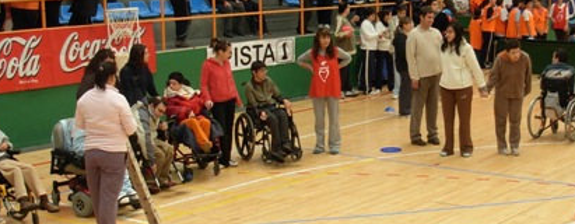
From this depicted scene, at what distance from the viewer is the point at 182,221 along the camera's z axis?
10.0m

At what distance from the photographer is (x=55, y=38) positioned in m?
14.2

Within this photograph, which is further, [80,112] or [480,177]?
[480,177]

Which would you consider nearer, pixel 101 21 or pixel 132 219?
pixel 132 219

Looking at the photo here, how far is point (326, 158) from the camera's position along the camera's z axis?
13032 mm

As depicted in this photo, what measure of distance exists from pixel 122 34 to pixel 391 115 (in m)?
4.37

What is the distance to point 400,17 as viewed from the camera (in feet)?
51.7

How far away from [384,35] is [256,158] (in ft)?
18.4

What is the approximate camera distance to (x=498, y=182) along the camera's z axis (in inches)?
450

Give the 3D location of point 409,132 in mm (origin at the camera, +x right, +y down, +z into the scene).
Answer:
(1744, 291, 14690)

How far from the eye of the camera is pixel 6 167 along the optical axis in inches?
386

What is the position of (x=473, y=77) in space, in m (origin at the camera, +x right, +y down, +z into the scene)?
(2.34, -0.43, 12.83)

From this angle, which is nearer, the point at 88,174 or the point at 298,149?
the point at 88,174

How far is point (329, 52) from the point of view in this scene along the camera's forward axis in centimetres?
1294

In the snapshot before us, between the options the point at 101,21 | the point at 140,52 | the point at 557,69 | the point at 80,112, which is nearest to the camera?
the point at 80,112

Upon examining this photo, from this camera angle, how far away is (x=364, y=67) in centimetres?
1856

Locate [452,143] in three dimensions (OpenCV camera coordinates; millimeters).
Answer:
(2088, 399, 12937)

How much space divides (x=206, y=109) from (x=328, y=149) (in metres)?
2.09

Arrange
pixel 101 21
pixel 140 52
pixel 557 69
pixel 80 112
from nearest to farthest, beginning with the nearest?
pixel 80 112 < pixel 140 52 < pixel 557 69 < pixel 101 21

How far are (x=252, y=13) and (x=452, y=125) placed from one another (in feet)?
17.3

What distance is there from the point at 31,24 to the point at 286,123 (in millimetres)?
4255

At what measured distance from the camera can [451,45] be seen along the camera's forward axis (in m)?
12.7

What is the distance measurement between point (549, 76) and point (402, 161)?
2583mm
